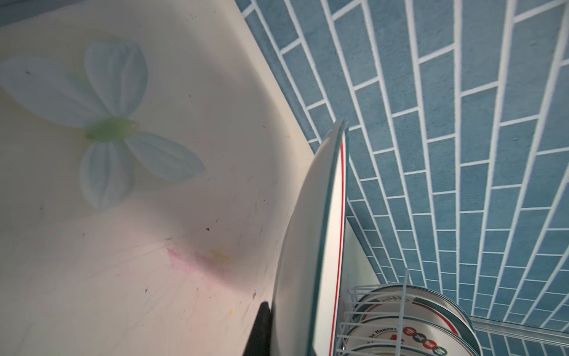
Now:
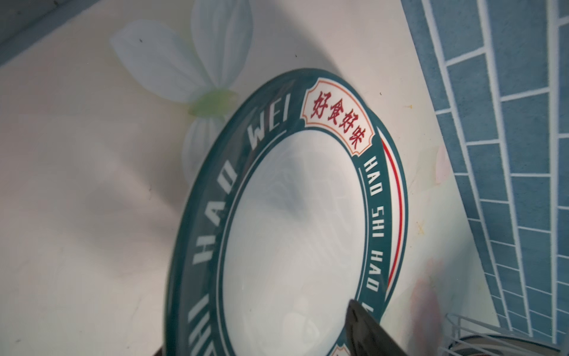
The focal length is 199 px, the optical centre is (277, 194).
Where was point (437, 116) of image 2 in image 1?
[310, 144]
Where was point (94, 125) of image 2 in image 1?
out of view
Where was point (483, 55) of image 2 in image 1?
[325, 104]
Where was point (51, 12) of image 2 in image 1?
out of view
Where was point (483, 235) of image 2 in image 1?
[358, 227]
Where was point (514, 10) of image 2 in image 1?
[331, 81]
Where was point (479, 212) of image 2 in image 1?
[352, 210]
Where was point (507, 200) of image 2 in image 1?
[363, 198]
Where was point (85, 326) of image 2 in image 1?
out of view
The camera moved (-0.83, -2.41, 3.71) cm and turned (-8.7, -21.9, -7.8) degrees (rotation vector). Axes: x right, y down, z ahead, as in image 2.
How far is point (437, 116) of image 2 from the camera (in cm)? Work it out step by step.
In image 1: (310, 144)
Lens distortion: small
Without the rotation = (310, 144) rotated by (8.7, 21.9, 7.8) degrees = (414, 111)
Parallax in x = 414 - 437 = -23 px
Pixels from centre = 414 - 277 = 137 px
Depth = (focal length * move right - pixels from centre * move ahead) / parallax = (199 * (-0.83) - 137 * 3.71) / (-23) = (-165.17 - 508.27) / (-23) = -673.44 / (-23) = 29.3 cm
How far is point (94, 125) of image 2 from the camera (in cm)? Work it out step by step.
In image 1: out of view, so can't triangulate
Estimated depth ≈ 9.3 cm
